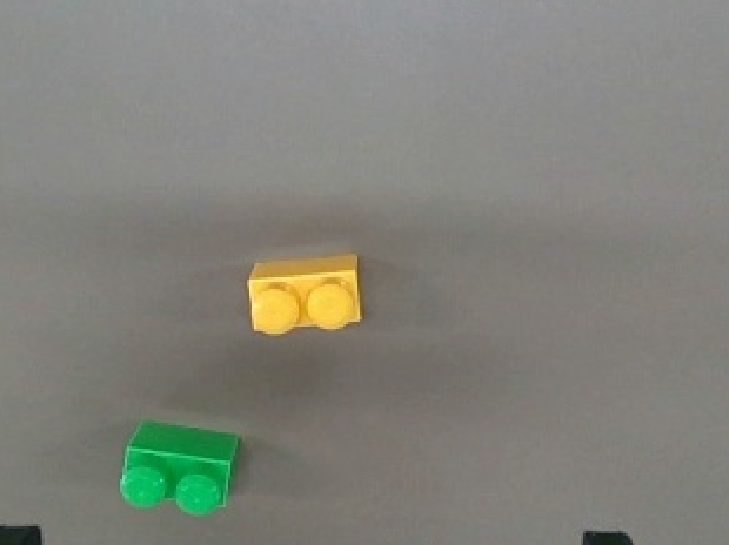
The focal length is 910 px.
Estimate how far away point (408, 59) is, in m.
0.530
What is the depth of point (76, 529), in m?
0.583
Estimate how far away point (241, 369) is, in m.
0.564
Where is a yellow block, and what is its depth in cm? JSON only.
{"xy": [297, 292], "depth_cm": 51.2}
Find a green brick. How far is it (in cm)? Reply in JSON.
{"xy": [175, 461], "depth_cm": 53.2}
